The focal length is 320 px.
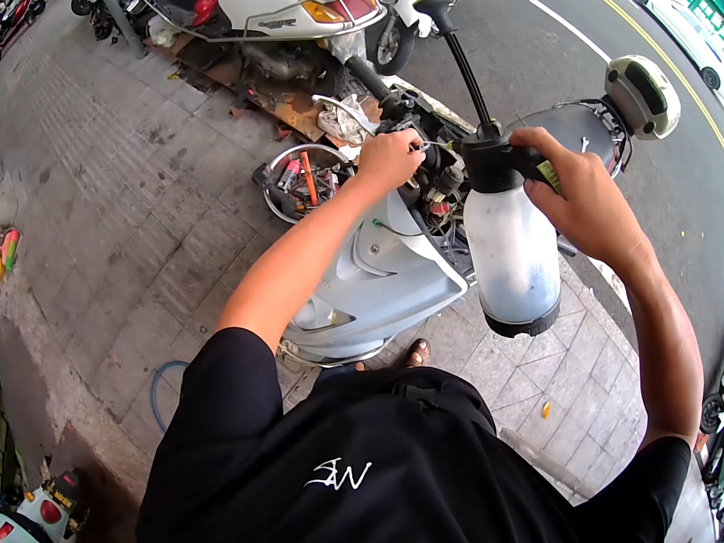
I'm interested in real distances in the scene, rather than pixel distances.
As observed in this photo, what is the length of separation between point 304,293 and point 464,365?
1233 mm

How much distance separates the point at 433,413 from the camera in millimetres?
332

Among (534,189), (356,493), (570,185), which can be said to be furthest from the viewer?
(534,189)

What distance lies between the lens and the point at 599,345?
65.88 inches

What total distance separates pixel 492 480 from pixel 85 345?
1.88 metres

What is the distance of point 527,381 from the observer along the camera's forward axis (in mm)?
1481

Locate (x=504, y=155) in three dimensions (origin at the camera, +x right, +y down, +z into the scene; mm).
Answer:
(150, -120, 291)

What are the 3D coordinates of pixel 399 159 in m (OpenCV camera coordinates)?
(0.054, -0.155, 0.420)

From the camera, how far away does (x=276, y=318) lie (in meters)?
0.34

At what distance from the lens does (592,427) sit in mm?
1496

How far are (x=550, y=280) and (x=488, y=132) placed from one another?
20.9 cm

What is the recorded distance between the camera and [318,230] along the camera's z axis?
373mm

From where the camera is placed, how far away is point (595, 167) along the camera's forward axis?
0.656ft

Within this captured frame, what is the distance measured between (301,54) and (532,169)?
1.30m

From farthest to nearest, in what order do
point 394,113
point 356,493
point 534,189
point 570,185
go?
1. point 394,113
2. point 534,189
3. point 570,185
4. point 356,493

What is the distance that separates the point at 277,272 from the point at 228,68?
62.88 inches

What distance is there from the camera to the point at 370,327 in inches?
30.06

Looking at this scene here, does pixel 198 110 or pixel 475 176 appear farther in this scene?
pixel 198 110

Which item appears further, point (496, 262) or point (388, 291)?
point (388, 291)

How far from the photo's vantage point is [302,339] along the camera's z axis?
86.0 cm

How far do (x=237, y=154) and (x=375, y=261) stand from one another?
118.6 centimetres

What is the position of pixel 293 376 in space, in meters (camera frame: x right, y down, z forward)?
(-0.300, 0.467, 1.320)
